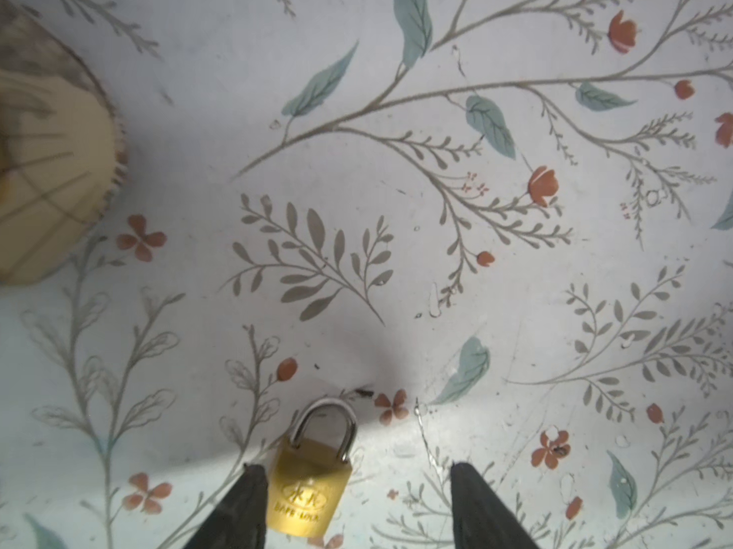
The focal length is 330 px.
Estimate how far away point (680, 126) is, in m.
0.121
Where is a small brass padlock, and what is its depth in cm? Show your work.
Position in the image: (310, 488)
Edge pixels: (276, 454), (349, 479)
Apparent size = √((349 - 276)² + (479 - 454)²) = 77 px
Real size ≈ 2.4 cm
Depth = focal length × real size / apparent size = 330 × 2.4 / 77 = 10.3 cm
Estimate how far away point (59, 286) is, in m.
0.095
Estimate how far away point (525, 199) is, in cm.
11.5
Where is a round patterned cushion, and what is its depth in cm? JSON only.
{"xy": [7, 151], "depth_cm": 6.3}
